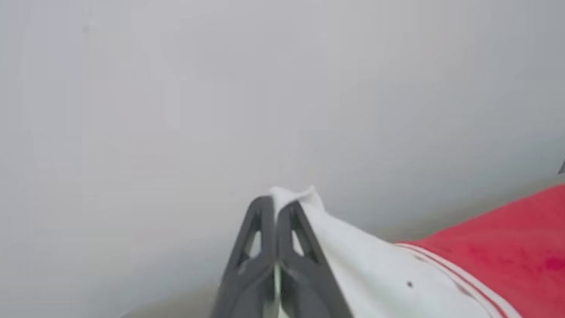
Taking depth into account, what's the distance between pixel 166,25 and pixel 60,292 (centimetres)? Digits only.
44.6
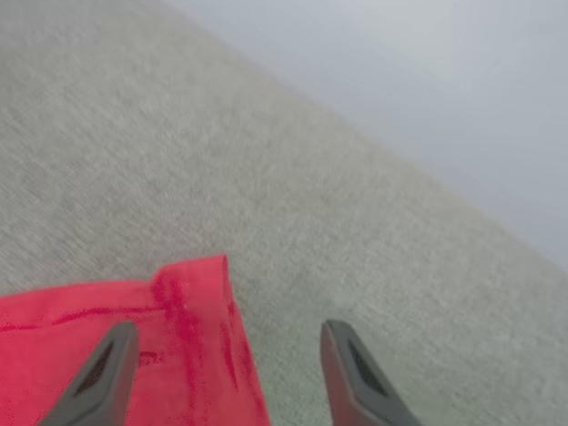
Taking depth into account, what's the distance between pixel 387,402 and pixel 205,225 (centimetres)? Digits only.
12.1
